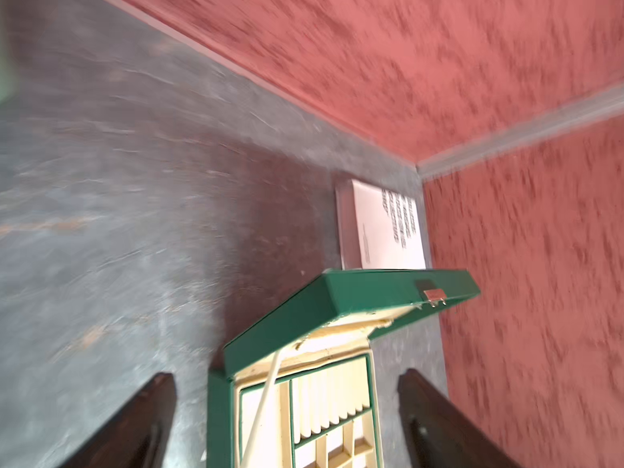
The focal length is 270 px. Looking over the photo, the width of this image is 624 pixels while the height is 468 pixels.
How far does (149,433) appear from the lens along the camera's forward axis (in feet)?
0.248

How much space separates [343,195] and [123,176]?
0.347 meters

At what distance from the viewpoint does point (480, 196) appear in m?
0.742

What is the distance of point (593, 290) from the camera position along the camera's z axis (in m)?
0.584

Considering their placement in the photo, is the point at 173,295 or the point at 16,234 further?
the point at 173,295

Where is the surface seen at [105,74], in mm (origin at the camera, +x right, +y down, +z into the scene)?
(-228, -164, 272)

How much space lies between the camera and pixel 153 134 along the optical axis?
29.8 centimetres

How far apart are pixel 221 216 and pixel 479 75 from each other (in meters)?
0.505

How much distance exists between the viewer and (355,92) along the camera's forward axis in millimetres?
523

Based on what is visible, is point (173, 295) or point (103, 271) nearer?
point (103, 271)

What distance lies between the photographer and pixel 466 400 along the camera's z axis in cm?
70.9

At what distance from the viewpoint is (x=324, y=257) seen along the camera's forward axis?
464 millimetres

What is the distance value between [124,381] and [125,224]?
0.144 meters

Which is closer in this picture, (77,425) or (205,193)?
(77,425)

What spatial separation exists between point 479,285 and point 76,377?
0.796 metres

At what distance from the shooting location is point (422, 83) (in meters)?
0.514

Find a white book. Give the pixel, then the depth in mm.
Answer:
(382, 225), 526 mm

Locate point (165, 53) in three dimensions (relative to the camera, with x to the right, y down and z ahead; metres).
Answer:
(-0.189, -0.217, 0.324)
